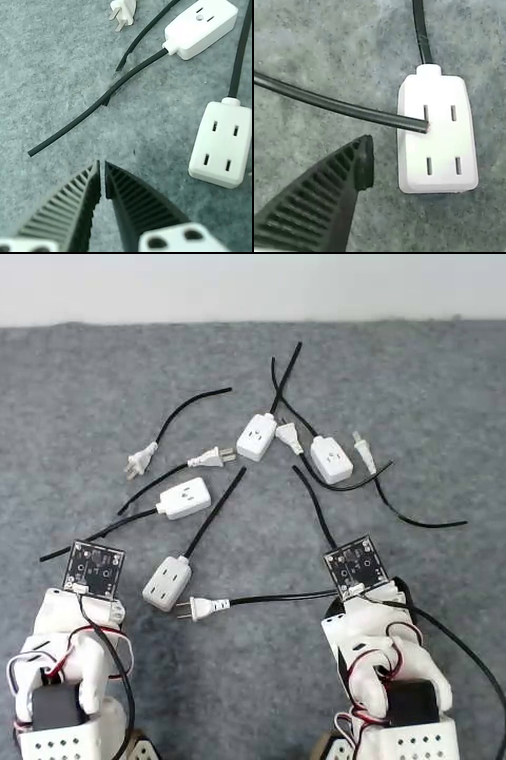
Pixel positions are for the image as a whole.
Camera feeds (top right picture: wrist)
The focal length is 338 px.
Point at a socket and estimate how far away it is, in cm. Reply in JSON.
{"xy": [439, 132], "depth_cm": 13.9}
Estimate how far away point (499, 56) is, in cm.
17.5
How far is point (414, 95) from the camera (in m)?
0.144
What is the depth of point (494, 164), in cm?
16.1
